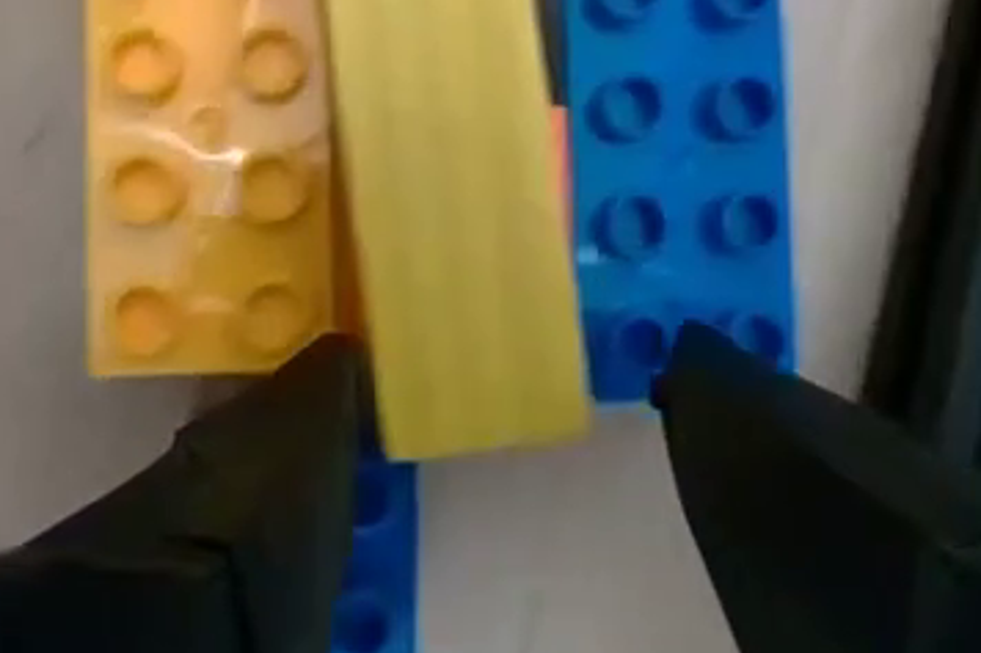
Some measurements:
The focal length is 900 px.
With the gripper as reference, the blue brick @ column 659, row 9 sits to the right.
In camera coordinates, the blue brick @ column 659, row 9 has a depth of 12.0 cm.
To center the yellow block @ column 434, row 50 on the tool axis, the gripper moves 0.9 cm to the left and 3.7 cm up.
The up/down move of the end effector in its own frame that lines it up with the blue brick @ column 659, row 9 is 3.9 cm up.
